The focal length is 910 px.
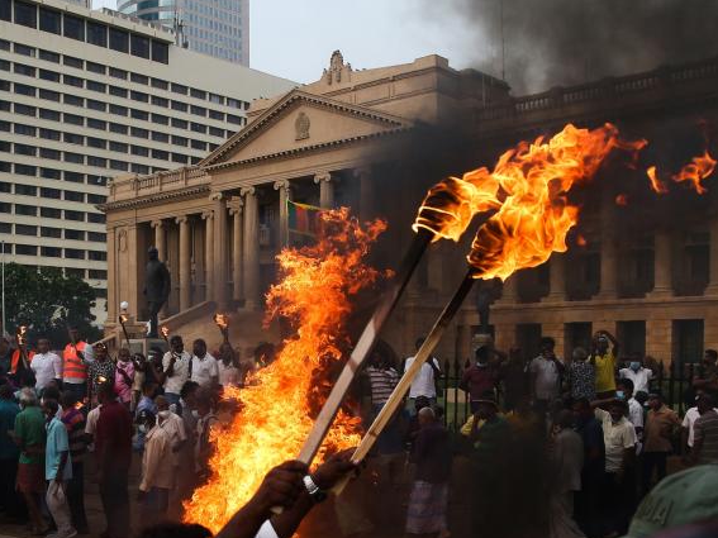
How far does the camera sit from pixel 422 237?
373cm

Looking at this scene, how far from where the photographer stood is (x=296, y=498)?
2837 mm

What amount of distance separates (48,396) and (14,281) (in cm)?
5744

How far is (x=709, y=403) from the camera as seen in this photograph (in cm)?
985

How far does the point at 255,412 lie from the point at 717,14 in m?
7.26

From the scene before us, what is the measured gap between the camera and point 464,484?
11294 millimetres

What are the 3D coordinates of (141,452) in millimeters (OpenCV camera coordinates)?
(-3327, 2805, 13980)

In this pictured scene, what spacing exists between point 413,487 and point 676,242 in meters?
19.2

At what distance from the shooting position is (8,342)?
55.8 ft

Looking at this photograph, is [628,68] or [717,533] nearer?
[717,533]

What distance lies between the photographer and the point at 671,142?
14.9 meters

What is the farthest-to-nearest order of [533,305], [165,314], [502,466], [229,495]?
[165,314] → [533,305] → [502,466] → [229,495]

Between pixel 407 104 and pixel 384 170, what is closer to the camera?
pixel 384 170

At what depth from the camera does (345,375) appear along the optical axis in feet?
10.8

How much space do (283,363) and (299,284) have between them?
5.55 feet

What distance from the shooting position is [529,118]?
46.5 feet

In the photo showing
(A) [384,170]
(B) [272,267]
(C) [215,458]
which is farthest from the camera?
(B) [272,267]

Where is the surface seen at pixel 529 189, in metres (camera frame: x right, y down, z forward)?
(0.97, -0.45, 5.13)

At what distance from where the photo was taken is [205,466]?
37.0 ft

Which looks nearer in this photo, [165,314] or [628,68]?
[628,68]

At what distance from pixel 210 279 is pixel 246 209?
7.30 m

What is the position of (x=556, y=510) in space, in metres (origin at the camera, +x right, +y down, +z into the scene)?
(2.05, 2.51, 9.44)

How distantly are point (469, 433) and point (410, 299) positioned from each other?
7.28 meters
